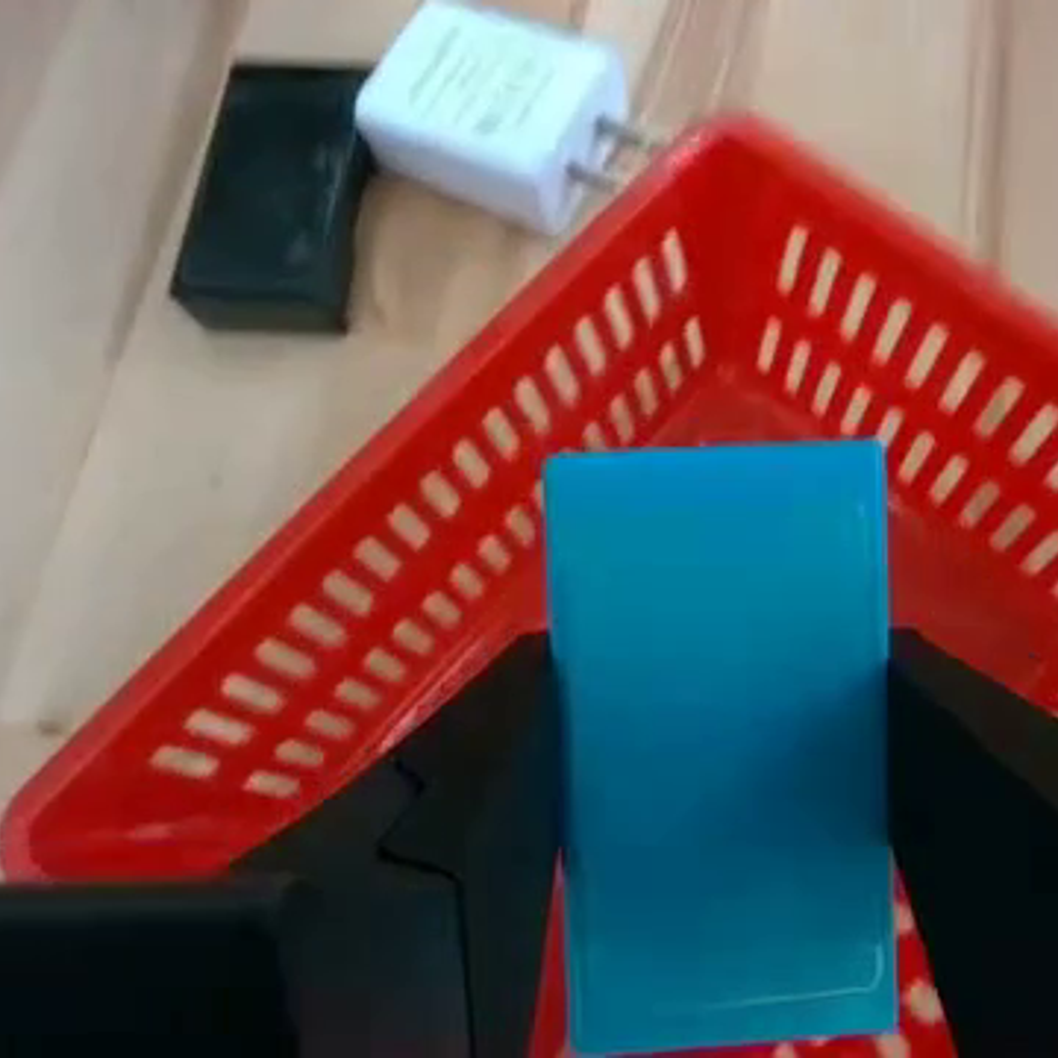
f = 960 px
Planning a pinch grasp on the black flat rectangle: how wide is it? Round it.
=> Roughly 4 centimeters
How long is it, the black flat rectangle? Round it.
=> Roughly 6 centimeters
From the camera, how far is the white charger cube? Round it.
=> Roughly 20 centimeters
